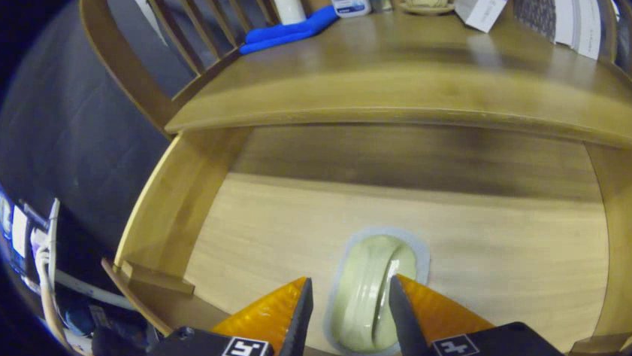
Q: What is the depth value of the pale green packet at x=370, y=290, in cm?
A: Roughly 17.5 centimetres.
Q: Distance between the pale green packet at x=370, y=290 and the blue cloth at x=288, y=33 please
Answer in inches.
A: Roughly 15.3 inches.
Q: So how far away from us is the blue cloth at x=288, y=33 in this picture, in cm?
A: Roughly 30.2 centimetres.
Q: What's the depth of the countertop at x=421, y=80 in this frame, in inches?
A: Roughly 5.8 inches.
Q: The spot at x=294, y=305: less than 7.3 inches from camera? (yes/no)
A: Yes.
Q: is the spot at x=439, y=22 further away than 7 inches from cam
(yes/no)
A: Yes.
